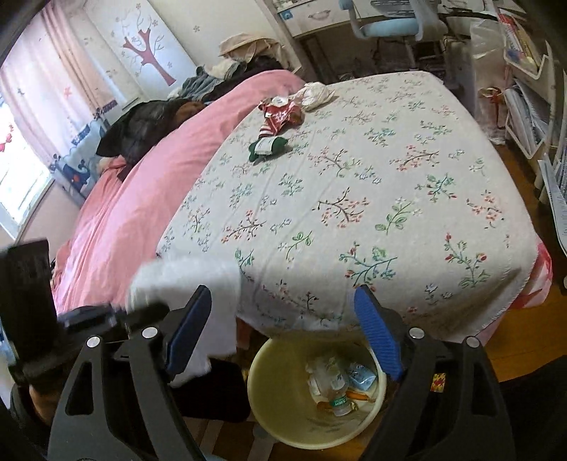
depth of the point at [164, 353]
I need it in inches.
2.5
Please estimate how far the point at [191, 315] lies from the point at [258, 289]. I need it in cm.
13.8
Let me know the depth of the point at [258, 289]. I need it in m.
0.222
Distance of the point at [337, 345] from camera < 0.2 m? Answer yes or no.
no
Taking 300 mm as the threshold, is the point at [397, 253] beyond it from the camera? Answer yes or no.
no
